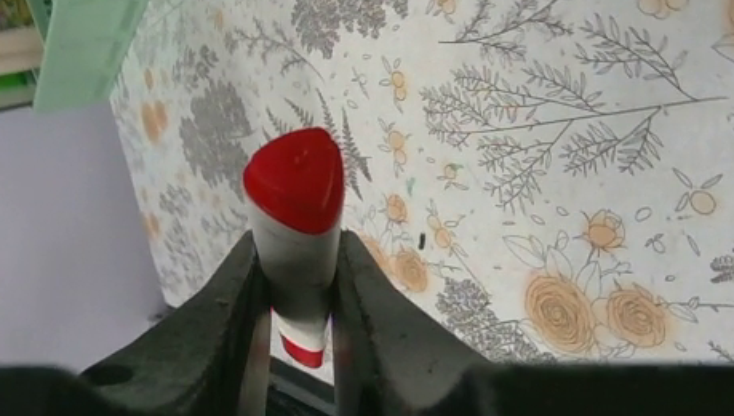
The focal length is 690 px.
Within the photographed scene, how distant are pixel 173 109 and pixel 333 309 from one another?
0.564 metres

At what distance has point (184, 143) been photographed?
651mm

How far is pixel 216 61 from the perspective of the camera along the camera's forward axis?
1.789 ft

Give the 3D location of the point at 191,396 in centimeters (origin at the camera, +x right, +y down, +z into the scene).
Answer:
(-1.6, 1.7, 6.3)

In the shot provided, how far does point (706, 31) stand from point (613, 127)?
0.053m

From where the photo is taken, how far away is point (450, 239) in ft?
1.281

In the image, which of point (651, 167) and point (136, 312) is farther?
point (136, 312)

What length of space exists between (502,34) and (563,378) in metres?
0.297

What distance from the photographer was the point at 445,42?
1.130 feet

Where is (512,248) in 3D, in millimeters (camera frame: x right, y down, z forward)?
(71, 20, 356)

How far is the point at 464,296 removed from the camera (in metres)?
0.396

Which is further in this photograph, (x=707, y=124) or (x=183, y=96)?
(x=183, y=96)

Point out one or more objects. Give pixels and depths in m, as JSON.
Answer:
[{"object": "red-capped marker", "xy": [293, 184], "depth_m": 0.086}]

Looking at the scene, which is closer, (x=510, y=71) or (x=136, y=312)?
(x=510, y=71)

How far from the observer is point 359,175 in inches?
17.32

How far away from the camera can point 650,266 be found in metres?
0.297

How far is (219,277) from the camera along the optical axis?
11.1 centimetres

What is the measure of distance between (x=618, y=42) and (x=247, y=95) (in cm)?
31.5
